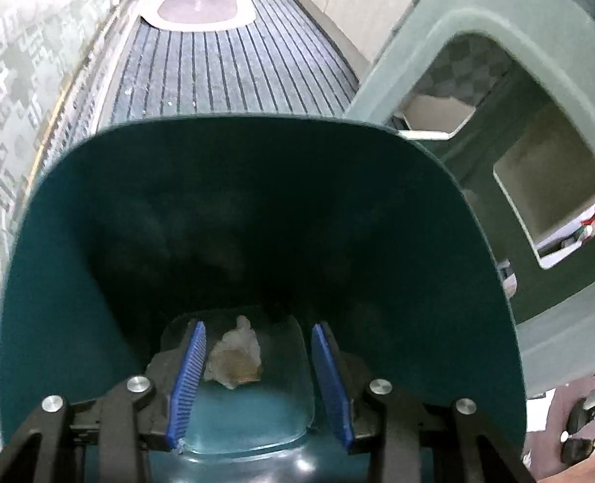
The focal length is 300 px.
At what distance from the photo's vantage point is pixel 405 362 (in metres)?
0.204

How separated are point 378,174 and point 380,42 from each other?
0.615 m

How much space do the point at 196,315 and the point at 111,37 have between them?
0.604m

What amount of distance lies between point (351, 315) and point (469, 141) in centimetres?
34.5

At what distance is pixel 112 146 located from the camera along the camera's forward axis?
0.383ft

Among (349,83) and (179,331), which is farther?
(349,83)

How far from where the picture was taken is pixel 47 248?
9.9 cm

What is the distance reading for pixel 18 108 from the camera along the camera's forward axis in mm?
180

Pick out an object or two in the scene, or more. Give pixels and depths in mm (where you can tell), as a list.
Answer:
- dark teal trash bin (74,280): 125 mm
- grey-green plastic stool (555,162)

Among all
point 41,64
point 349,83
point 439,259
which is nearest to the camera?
point 439,259

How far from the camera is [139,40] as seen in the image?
1.938 feet

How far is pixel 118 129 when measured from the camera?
0.113 m

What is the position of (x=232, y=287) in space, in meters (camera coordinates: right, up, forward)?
(-0.066, -0.047, 0.300)

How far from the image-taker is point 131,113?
1.548ft

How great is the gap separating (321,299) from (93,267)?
0.228m

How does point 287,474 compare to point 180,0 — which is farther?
point 180,0

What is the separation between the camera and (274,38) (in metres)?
0.730

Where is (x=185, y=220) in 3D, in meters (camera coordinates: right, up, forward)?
(-0.071, 0.014, 0.183)
